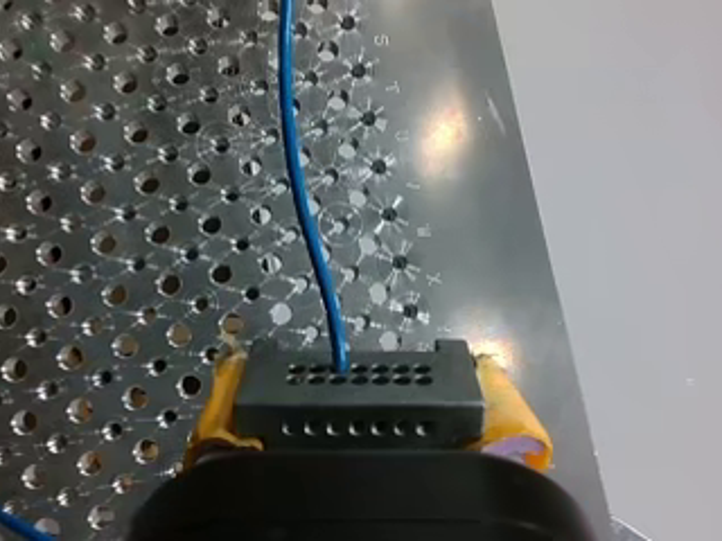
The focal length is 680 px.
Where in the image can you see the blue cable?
(301, 204)

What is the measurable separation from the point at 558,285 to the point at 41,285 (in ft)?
0.674

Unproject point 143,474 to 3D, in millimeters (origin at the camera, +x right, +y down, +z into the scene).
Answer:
(-81, 76, 250)

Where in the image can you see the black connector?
[359, 397]

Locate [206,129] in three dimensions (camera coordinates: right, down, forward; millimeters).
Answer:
(-60, -55, 266)

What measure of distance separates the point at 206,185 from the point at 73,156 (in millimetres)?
51

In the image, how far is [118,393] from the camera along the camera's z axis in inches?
9.92

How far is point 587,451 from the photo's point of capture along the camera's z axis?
0.899ft

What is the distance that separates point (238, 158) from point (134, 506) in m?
0.137

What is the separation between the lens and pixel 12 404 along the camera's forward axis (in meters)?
0.247

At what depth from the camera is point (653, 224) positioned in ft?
0.973

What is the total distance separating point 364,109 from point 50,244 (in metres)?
0.132

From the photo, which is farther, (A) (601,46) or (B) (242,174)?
(A) (601,46)

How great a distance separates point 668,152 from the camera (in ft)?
0.984

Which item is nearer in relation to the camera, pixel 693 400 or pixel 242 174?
pixel 242 174

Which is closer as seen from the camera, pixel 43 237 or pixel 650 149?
pixel 43 237

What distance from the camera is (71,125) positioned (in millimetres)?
260

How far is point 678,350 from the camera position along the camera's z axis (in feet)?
0.966

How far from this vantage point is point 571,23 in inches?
11.68
